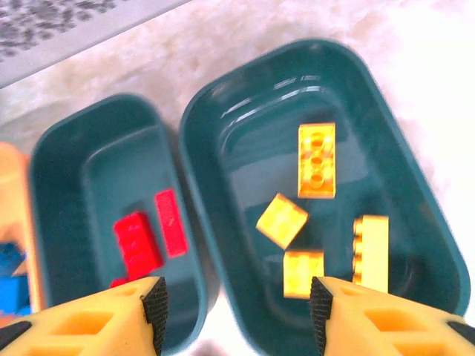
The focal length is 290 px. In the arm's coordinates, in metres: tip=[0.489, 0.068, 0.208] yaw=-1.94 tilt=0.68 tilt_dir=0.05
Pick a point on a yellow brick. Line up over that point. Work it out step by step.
Yellow brick: pixel (302, 265)
Spot straight below the gripper: (296, 252)
Error right in the picture ≈ 0.005 m
Error up in the picture ≈ -0.010 m
Picture right, in the arm's axes = (cos(yaw), sin(yaw)) = (cos(-1.94), sin(-1.94)) = (-0.361, -0.933)
Picture up, in the arm's axes = (-sin(yaw), cos(yaw)) = (0.933, -0.361)
Move = error right · picture right + error up · picture up = 0.005 · (-0.361, -0.933) + (-0.010) · (0.933, -0.361) = (-0.011, -0.001) m
New position = tip + move = (0.489, 0.068) + (-0.011, -0.001) = (0.478, 0.067) m
Distance to move = √((-0.011)² + (-0.001)²) = 0.011 m
Lined up before moving (within 0.02 m)? 0.011 < 0.02, so yes
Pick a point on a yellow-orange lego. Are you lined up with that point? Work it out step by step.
Yellow-orange lego: pixel (317, 170)
Spot straight below the gripper: (296, 252)
Error right in the picture ≈ 0.019 m
Error up in the picture ≈ 0.071 m
Picture right, in the arm's axes = (cos(yaw), sin(yaw)) = (cos(-1.94), sin(-1.94)) = (-0.361, -0.933)
Picture up, in the arm's axes = (-sin(yaw), cos(yaw)) = (0.933, -0.361)
Move = error right · picture right + error up · picture up = 0.019 · (-0.361, -0.933) + 0.071 · (0.933, -0.361) = (0.059, -0.043) m
New position = tip + move = (0.489, 0.068) + (0.059, -0.043) = (0.548, 0.025) m
Distance to move = √(0.059² + (-0.043)²) = 0.073 m
Lined up (within 0.02 m)? 0.073 ≥ 0.02, so no
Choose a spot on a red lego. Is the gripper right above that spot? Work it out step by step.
Red lego: pixel (167, 208)
Spot straight below the gripper: (296, 252)
Error right in the picture ≈ -0.125 m
Error up in the picture ≈ 0.040 m
Picture right, in the arm's axes = (cos(yaw), sin(yaw)) = (cos(-1.94), sin(-1.94)) = (-0.361, -0.933)
Picture up, in the arm's axes = (-sin(yaw), cos(yaw)) = (0.933, -0.361)
Move = error right · picture right + error up · picture up = -0.125 · (-0.361, -0.933) + 0.040 · (0.933, -0.361) = (0.082, 0.102) m
New position = tip + move = (0.489, 0.068) + (0.082, 0.102) = (0.571, 0.170) m
Distance to move = √(0.082² + 0.102²) = 0.131 m
Lined up (within 0.02 m)? 0.131 ≥ 0.02, so no
